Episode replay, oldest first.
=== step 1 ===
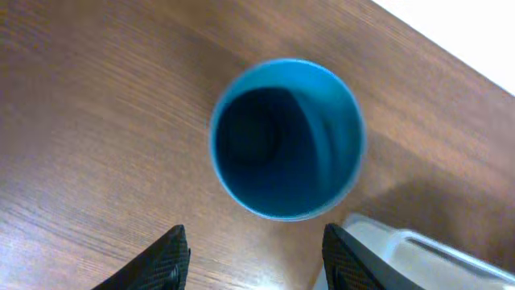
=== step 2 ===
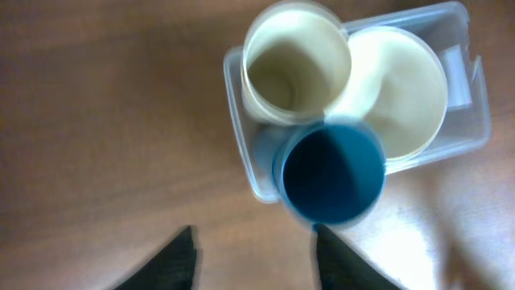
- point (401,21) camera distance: 326 mm
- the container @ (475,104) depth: 340 mm
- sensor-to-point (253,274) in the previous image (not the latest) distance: 322 mm
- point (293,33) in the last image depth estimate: 244 mm
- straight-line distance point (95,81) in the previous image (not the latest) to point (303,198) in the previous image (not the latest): 251 mm
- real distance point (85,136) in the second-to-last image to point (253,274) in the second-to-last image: 250 mm
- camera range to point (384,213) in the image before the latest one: 353 mm
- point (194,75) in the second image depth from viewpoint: 400 mm
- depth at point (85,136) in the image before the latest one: 279 mm
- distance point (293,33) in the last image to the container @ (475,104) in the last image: 274 mm
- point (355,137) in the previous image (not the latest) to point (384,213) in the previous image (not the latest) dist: 244 mm
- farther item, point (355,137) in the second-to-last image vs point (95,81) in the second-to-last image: Point (95,81) in the second-to-last image
